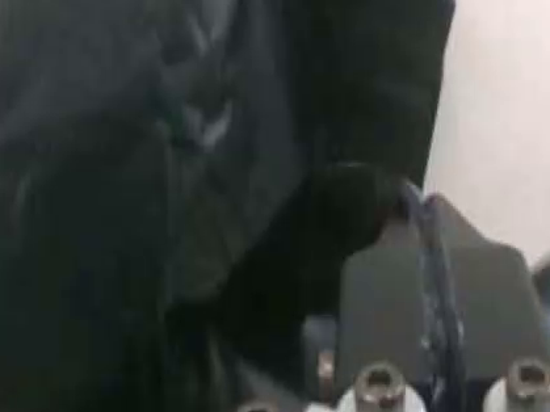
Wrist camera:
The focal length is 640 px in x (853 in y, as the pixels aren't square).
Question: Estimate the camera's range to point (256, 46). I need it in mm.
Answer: 387 mm

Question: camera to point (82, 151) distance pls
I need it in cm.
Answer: 35.1 cm

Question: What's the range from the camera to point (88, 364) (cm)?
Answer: 37.1 cm

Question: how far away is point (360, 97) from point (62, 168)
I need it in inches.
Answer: 7.2 in

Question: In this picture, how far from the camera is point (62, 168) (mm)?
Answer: 351 mm

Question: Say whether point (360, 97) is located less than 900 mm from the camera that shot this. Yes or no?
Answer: yes

